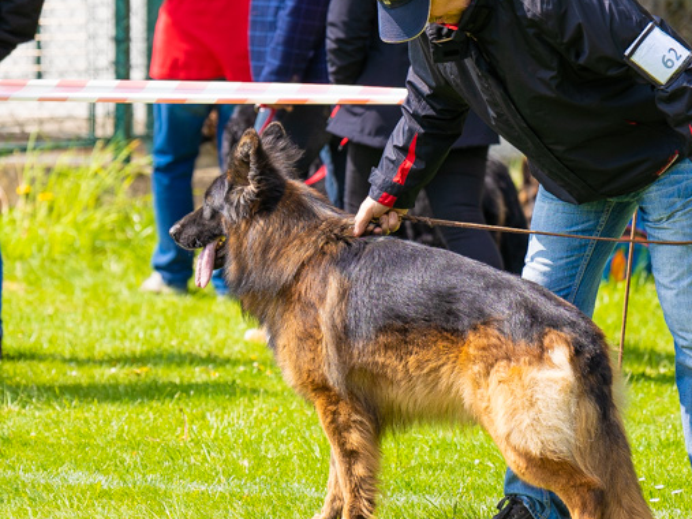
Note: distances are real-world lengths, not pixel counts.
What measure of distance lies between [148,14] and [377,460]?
12234 mm

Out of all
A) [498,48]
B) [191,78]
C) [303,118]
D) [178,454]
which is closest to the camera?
[498,48]

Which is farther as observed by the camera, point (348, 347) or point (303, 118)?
point (303, 118)

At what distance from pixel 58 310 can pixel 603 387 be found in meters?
8.48

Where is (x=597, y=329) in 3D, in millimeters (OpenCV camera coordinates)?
(696, 195, 6829)

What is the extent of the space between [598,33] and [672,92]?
240 millimetres

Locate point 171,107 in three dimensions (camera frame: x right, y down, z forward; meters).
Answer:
(-1.06, -0.93, 15.02)

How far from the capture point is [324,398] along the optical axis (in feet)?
24.4

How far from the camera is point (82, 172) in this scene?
721 inches

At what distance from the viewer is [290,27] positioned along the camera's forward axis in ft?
38.8

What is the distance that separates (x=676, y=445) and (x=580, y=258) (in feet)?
7.36

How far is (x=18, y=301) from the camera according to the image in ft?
49.9

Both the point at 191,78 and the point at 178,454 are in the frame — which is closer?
the point at 178,454

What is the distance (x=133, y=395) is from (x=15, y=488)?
101 inches

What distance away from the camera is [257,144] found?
7470 millimetres

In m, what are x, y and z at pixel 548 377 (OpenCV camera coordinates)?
(0.53, 0.31, 6.51)

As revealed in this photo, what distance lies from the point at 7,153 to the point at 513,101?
41.6 feet

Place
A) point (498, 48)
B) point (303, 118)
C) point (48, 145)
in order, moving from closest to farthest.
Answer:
1. point (498, 48)
2. point (303, 118)
3. point (48, 145)

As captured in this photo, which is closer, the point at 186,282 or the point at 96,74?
the point at 186,282

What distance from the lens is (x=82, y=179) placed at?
1807 cm

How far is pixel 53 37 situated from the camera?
20753 millimetres

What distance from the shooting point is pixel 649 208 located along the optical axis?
6999 mm

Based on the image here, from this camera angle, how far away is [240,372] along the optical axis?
1187 cm
